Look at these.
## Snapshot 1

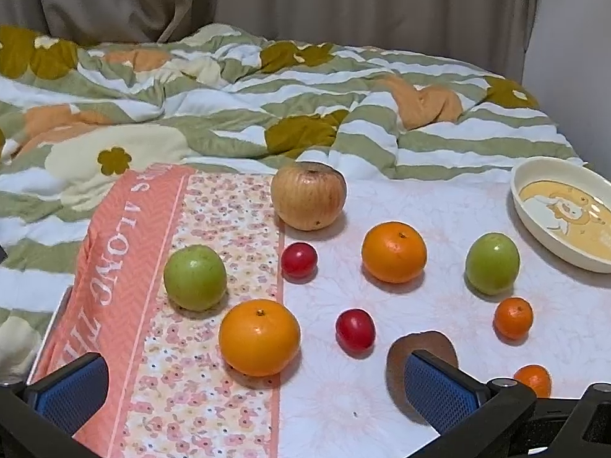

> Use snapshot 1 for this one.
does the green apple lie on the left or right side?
Left.
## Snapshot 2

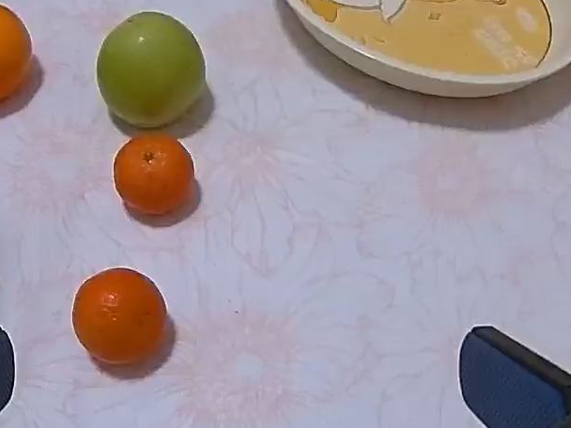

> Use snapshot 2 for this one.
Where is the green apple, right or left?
Left.
